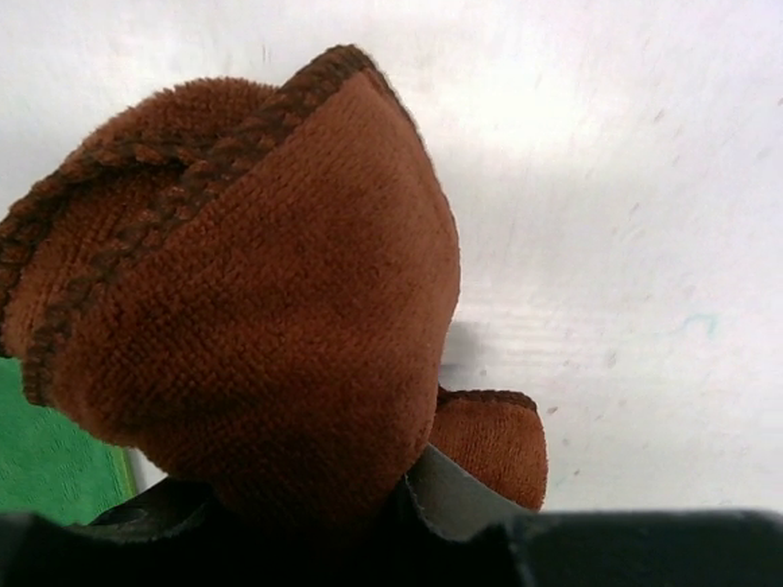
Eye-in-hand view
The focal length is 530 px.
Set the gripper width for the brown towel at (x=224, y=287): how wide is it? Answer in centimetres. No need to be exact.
7

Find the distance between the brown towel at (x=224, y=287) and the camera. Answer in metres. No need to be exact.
0.07

